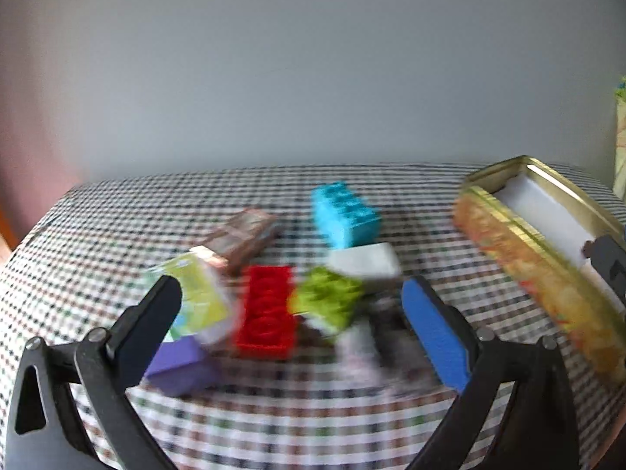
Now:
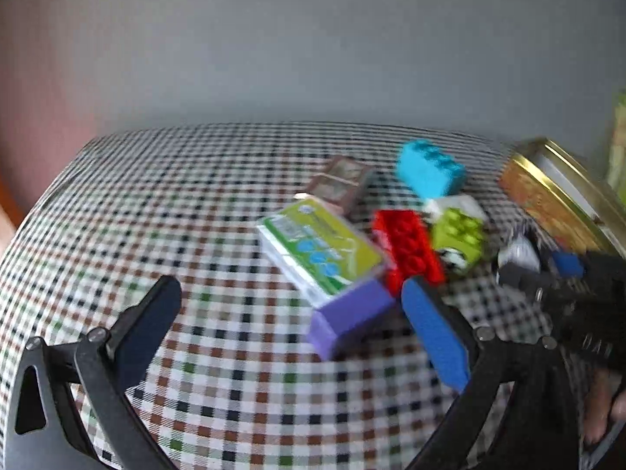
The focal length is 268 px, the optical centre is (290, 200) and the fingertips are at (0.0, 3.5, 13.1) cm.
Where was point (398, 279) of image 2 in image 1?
[239, 338]
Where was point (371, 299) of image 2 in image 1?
[180, 353]
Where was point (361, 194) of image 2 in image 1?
[259, 246]
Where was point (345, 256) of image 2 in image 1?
[196, 310]
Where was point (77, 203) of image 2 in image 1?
[49, 244]
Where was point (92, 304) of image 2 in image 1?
[41, 323]
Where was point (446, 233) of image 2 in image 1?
[304, 297]
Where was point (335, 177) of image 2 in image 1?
[232, 231]
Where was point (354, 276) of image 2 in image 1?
[198, 327]
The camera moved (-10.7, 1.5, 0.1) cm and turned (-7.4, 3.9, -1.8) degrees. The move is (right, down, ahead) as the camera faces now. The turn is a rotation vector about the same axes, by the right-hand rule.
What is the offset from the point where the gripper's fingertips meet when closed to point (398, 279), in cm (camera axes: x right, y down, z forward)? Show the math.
Same point in image 1: (239, 338)
Lens distortion: too large to triangulate
Depth by eye ≈ 14.6 cm
Right of the camera ≈ 6.5 cm
Down from the camera ≈ 4.7 cm
Offset = (right, down, depth) - fingertips = (6.5, 4.7, 14.6) - (0.0, 3.5, 13.1) = (6.5, 1.2, 1.5) cm
If I closed now, would that point be between the fingertips? no
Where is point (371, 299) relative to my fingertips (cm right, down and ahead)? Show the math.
Same point in image 1: (180, 353)
Lens distortion: too large to triangulate
Depth by eye ≈ 11.9 cm
Right of the camera ≈ 3.9 cm
Down from the camera ≈ 4.8 cm
Offset = (right, down, depth) - fingertips = (3.9, 4.8, 11.9) - (0.0, 3.5, 13.1) = (3.9, 1.3, -1.2) cm
If I closed now, would that point be between the fingertips? maybe
